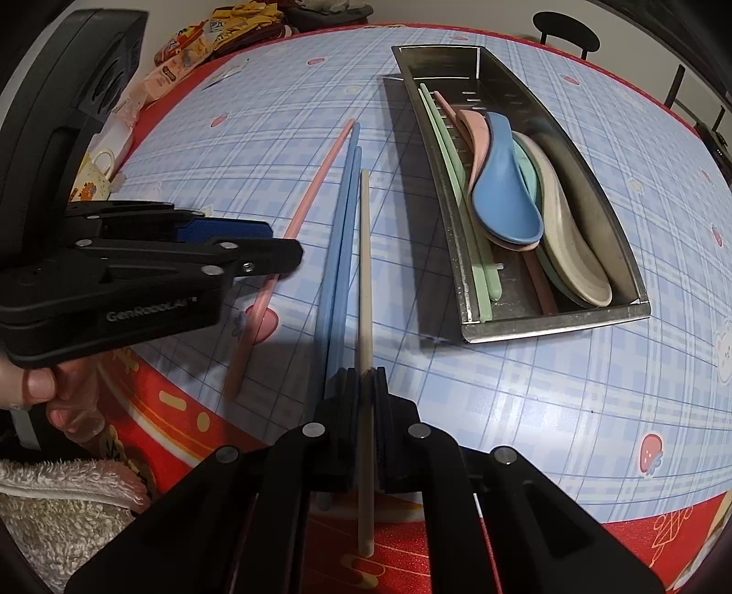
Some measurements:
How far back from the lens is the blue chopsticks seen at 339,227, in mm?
164

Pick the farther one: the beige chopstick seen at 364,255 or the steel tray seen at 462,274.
beige chopstick

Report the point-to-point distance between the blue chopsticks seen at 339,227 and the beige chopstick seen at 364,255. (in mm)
26

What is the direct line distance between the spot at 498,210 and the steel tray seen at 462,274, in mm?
45

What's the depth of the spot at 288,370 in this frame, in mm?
140

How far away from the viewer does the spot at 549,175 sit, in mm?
128

